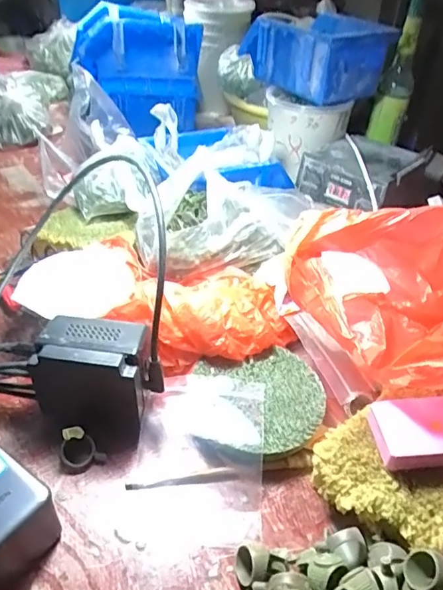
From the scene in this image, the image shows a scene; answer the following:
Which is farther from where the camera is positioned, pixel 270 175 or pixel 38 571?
pixel 270 175

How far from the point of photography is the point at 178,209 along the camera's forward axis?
52.0 cm

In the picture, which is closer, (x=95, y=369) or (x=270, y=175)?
(x=95, y=369)

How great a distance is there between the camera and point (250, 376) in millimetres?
406

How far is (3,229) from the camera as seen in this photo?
1.924ft

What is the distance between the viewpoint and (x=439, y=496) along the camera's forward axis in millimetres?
314

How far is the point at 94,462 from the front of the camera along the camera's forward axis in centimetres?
35.6

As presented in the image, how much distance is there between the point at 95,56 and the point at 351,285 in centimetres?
59.4

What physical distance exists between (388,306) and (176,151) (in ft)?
1.227

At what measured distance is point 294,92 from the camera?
0.689 meters

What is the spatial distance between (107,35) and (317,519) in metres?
0.725

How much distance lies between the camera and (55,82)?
0.940 metres

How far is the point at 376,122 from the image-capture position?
0.745 meters

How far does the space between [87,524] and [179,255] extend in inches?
9.57

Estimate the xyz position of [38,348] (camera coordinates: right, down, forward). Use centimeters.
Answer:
(-12.8, 3.7, 34.5)

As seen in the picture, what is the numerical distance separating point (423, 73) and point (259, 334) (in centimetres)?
128.4

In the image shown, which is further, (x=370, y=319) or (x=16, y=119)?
(x=16, y=119)

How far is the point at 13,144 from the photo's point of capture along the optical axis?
74.6 cm

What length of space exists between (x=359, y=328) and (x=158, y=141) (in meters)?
0.378

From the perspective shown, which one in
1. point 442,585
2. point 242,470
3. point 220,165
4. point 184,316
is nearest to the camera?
point 442,585

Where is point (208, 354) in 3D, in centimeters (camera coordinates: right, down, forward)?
(-1.1, 5.0, 40.7)

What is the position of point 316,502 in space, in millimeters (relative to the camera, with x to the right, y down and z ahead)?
(68, 148, 347)

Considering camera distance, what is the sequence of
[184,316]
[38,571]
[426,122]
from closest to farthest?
[38,571], [184,316], [426,122]
